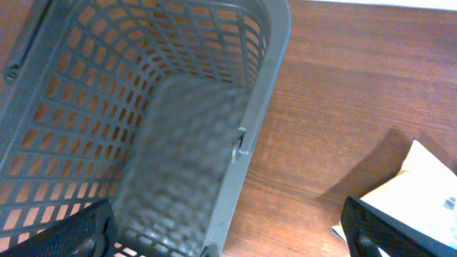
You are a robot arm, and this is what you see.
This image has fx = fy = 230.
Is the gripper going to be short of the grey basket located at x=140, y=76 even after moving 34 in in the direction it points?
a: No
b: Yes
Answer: a
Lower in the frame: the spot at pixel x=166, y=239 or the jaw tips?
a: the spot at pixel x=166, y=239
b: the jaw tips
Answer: a
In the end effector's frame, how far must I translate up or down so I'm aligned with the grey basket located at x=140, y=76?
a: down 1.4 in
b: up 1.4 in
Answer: a
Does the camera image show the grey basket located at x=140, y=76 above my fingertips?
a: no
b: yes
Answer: b
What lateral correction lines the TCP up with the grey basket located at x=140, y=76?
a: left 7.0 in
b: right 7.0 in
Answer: a
